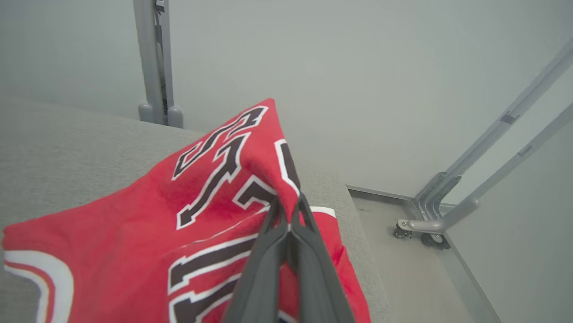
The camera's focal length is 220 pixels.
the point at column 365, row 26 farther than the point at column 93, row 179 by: 23.5cm
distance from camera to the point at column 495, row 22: 48.7cm
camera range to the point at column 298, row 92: 58.9cm
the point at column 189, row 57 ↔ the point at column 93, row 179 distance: 40.1cm
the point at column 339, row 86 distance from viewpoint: 58.0cm
